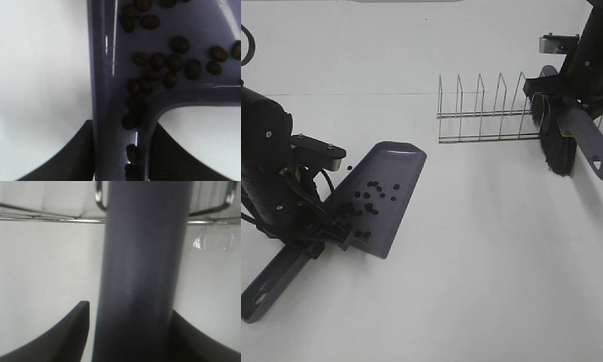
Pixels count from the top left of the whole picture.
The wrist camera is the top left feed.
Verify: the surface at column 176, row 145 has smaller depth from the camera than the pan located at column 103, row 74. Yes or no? Yes.
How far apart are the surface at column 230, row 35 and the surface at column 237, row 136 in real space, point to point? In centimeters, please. 6.6 centimeters.
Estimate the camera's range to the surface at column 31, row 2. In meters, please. 0.110 meters.
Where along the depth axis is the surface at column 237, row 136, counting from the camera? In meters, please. 0.136 meters.
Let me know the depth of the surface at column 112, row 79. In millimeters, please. 132 millimeters.
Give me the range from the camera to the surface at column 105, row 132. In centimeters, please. 14.1 centimeters.
